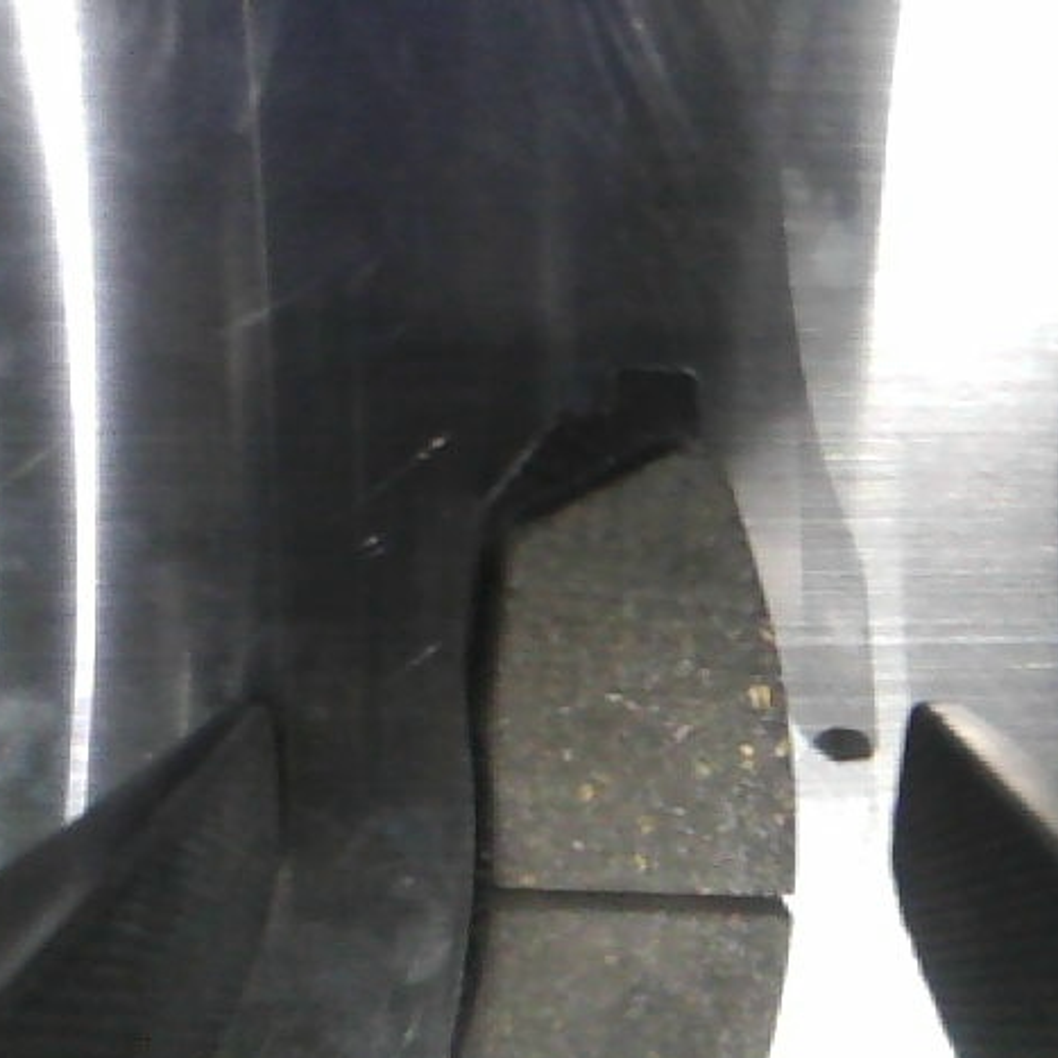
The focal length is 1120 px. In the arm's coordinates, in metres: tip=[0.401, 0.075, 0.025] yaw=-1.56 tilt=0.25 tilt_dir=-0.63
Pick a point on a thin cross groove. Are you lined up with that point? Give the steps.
Thin cross groove: at (637, 900)
Going straight down, the gripper lands at: (575, 760)
Gap right in the image ≈ 0.008 m
Gap up in the image ≈ -0.017 m
Image right, in the arm's axes = (cos(yaw), sin(yaw)) = (cos(-1.56), sin(-1.56)) = (0.011, -1.000)
Image up, in the arm's axes = (-sin(yaw), cos(yaw)) = (1.000, 0.011)
Move = gap right · image right + gap up · image up = 0.008 · (0.011, -1.000) + (-0.017) · (1.000, 0.011) = (-0.017, -0.008) m
Goal = tip + move = (0.401, 0.075) + (-0.017, -0.008) = (0.384, 0.067) m
Distance to move = √((-0.017)² + (-0.008)²) = 0.019 m
Lined up (within 0.02 m)? 0.019 < 0.02, so yes
